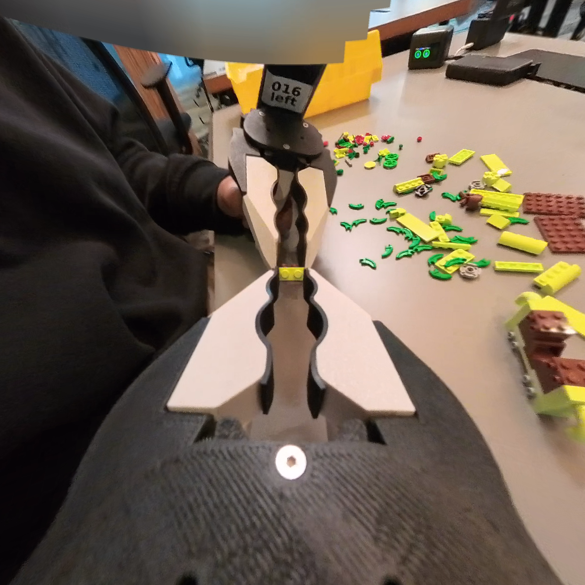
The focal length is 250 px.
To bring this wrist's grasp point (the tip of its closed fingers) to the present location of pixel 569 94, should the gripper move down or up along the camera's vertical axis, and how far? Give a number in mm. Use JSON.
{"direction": "up", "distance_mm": 286}

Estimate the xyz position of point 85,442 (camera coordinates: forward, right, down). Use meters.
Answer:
(0.164, -0.138, 0.100)

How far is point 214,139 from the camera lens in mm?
558

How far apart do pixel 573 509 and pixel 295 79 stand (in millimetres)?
321

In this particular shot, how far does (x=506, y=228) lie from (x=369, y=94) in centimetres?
44.3

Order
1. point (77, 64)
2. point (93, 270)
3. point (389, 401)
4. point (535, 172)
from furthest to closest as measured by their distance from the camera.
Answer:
1. point (77, 64)
2. point (535, 172)
3. point (93, 270)
4. point (389, 401)

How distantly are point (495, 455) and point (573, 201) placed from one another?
26.2 cm

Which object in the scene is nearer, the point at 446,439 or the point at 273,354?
the point at 446,439

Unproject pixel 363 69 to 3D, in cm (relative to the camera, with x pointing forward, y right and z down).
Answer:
(47.5, 13.7, -43.2)

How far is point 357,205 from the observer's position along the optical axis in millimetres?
308

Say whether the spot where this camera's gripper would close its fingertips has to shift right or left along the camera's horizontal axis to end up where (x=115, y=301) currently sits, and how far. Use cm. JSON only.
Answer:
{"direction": "left", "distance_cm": 14.8}

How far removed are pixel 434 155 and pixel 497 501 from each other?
0.398 m

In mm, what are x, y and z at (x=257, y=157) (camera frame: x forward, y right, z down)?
(199, -28, -109)

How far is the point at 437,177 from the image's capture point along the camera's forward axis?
0.307 metres

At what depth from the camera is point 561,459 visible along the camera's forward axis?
138 millimetres

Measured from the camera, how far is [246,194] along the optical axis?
0.181 m

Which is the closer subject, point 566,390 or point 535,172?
point 566,390

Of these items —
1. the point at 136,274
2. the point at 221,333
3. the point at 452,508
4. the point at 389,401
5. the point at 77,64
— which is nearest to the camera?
the point at 452,508

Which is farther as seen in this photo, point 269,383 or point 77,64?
point 77,64

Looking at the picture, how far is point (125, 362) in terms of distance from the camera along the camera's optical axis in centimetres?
17.7

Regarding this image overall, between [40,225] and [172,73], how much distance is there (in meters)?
5.145

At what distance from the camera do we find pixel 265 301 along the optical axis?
103mm

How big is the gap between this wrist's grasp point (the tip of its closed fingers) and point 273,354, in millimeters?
92

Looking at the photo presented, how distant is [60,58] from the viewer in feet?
2.286

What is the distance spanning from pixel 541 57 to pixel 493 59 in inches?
4.28

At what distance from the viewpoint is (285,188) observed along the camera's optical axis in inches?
9.06

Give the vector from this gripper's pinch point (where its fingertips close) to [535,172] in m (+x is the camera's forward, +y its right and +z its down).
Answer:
(0.132, 0.281, -0.124)
